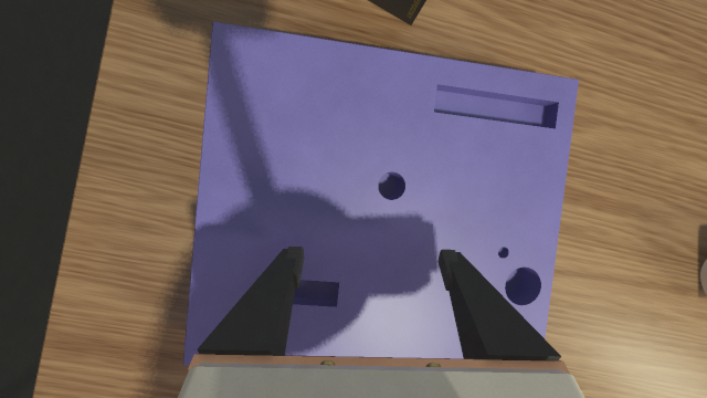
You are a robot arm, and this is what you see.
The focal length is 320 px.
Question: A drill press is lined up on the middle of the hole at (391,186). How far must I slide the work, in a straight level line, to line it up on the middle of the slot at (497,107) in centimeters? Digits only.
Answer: 8

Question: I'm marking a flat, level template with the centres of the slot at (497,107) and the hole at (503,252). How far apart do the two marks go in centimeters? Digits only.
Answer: 9

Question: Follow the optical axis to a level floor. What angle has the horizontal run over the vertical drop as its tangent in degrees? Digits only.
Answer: 7

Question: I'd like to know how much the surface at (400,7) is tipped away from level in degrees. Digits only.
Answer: 90

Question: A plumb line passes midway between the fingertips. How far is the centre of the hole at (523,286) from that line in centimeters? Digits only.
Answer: 10

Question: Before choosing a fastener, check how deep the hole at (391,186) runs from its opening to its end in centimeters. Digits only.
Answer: 2

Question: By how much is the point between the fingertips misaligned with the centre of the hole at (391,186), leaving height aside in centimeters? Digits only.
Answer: 4

